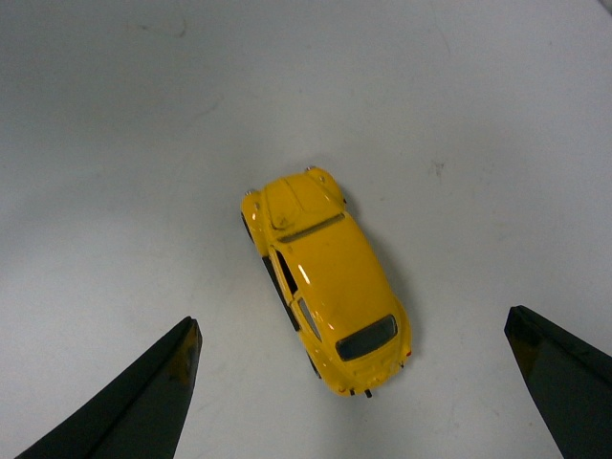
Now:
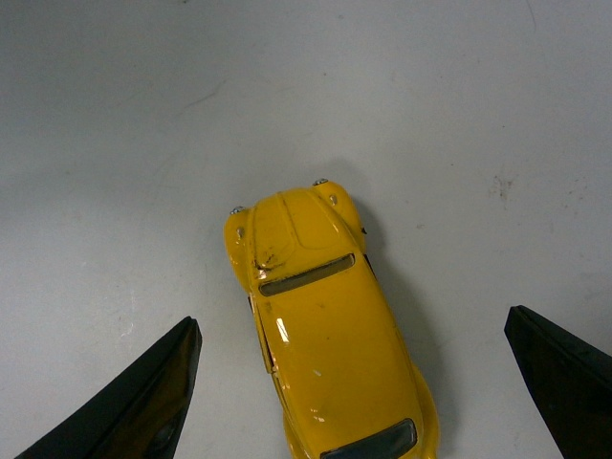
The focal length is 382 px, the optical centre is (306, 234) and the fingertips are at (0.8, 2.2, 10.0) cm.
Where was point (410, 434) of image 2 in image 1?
[393, 326]
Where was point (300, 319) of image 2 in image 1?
[313, 254]
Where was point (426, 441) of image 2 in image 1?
[403, 334]
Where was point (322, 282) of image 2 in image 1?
[325, 230]
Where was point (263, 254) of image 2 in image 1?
[277, 219]
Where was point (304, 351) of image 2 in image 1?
[318, 274]
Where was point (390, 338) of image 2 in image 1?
[375, 264]
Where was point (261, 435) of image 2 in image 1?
[282, 357]
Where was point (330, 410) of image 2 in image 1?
[339, 312]
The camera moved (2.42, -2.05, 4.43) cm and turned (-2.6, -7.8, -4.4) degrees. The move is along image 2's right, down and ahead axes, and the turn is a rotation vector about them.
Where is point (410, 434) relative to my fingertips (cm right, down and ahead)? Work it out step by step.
Match in image 1: (393, 326)
Lens distortion: small
With the camera's turn undone = (393, 326) rotated by (2.6, 7.8, 4.4) degrees = (442, 320)
Parallax in y = 320 − 434 = -114 px
Pixels from centre = 320 − 234 = 86 px
Depth = (focal length × move down − pixels from centre × move ahead) / parallax = (382 × (-2.05) − 86 × 4.43) / (-114) = (-783.1 − 380.98) / (-114) = -1164.08 / (-114) = 10.2 cm
Right of the camera = (x − centre x) × depth / focal length = (410 − 306) × 10.2 / 382 = 2.8 cm
Down from the camera = (y − centre y) × depth / focal length = (434 − 234) × 10.2 / 382 = 5.3 cm
From the fingertips = (right, down, depth) − fingertips = (2.8, 5.3, 10.2) − (0.8, 2.2, 10.0) = (2.0, 3.1, 0.2) cm
Between the fingers? no
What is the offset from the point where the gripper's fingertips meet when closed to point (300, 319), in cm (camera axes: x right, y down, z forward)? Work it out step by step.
Match in image 1: (313, 254)
Lens distortion: small
With the camera's turn undone = (313, 254) rotated by (2.6, 7.8, 4.4) degrees = (364, 239)
Parallax in y = 239 − 319 = -80 px
Pixels from centre = 239 − 234 = 5 px
Depth = (focal length × move down − pixels from centre × move ahead) / parallax = (382 × (-2.05) − 5 × 4.43) / (-80) = (-783.1 − 22.15) / (-80) = -805.25 / (-80) = 10.1 cm
Right of the camera = (x − centre x) × depth / focal length = (300 − 306) × 10.1 / 382 = -0.2 cm
Down from the camera = (y − centre y) × depth / focal length = (319 − 234) × 10.1 / 382 = 2.2 cm
From the fingertips = (right, down, depth) − fingertips = (-0.2, 2.2, 10.1) − (0.8, 2.2, 10.0) = (-1.0, 0.0, 0.1) cm
Between the fingers? yes
